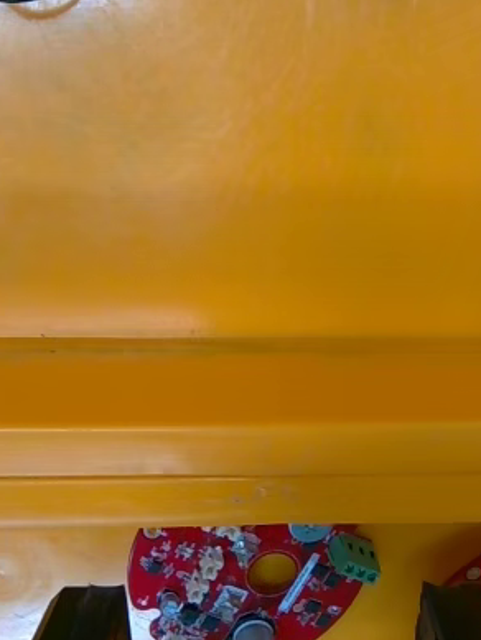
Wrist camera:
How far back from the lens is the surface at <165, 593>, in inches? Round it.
Looking through the camera, the surface at <165, 593> is about 10 in away.
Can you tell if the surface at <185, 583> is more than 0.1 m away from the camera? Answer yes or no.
Yes.
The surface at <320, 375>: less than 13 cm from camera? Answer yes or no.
No.
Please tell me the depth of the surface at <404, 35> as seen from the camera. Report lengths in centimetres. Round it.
The distance from the camera to the surface at <404, 35> is 21 cm.
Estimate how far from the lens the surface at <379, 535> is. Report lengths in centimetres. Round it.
In this image, the depth of the surface at <379, 535> is roughly 25 cm.
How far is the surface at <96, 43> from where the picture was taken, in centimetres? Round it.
From the lens, the surface at <96, 43> is about 21 cm away.
